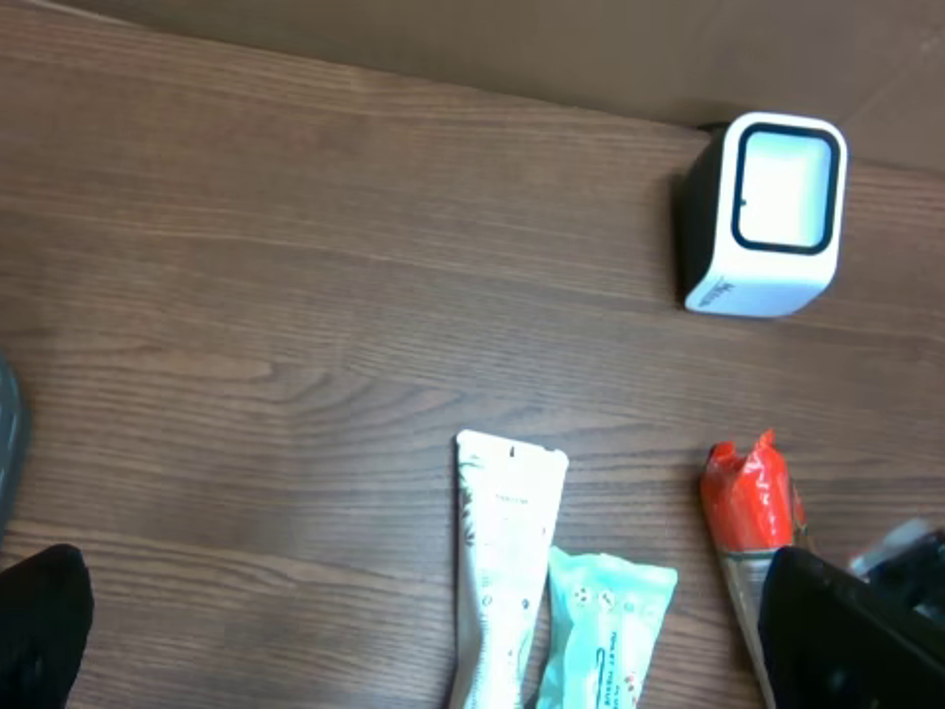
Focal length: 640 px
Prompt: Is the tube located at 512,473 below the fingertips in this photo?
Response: no

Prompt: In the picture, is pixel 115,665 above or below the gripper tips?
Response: below

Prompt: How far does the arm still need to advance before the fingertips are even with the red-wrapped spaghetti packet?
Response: about 24.2 cm

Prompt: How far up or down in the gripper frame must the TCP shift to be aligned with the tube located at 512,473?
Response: down: 18.1 cm

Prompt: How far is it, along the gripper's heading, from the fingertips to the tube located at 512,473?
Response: about 27.2 cm

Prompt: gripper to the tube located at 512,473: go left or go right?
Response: right

